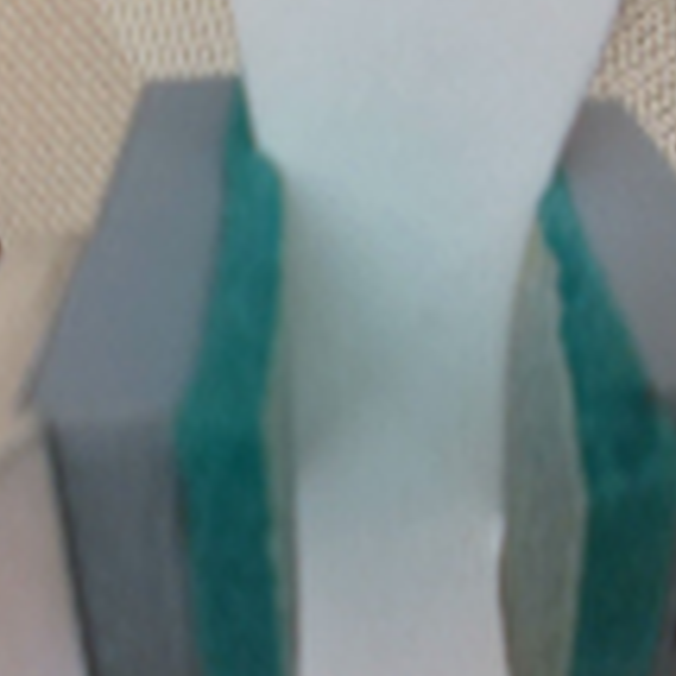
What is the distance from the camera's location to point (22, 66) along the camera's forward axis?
0.511ft

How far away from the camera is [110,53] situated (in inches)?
6.05

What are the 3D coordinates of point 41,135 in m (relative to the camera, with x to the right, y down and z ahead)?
(-0.061, -0.031, 0.159)

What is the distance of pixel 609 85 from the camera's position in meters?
0.152

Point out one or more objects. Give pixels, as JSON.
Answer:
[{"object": "flat white utensil", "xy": [426, 217]}]

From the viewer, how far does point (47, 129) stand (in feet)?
0.520

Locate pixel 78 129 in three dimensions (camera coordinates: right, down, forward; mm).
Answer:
(-53, -32, 158)

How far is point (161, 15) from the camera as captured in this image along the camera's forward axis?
151 millimetres

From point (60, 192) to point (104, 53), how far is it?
2.4cm

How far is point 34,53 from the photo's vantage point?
0.155m

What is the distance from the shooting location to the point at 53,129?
0.520 ft

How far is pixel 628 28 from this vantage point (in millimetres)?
150

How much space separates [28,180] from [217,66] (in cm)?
4.5
